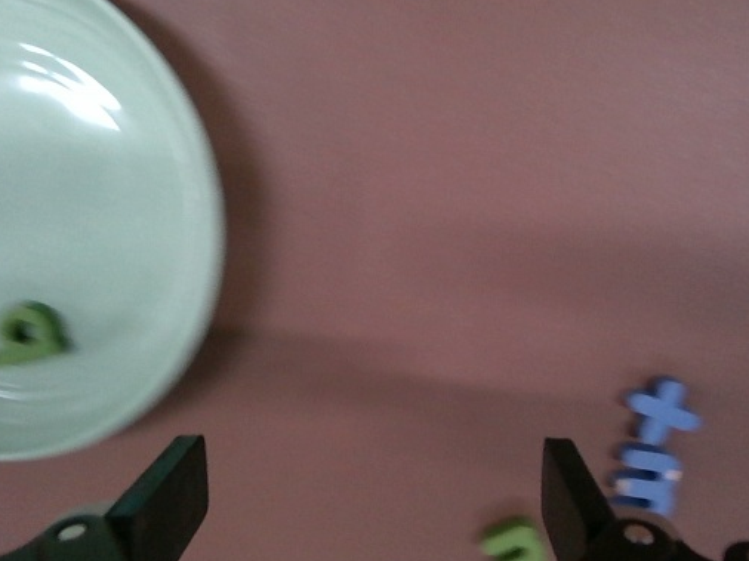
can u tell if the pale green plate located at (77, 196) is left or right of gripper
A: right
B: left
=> B
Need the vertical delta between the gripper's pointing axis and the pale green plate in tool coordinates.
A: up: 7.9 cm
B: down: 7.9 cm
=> A
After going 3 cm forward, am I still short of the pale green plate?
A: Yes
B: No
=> A
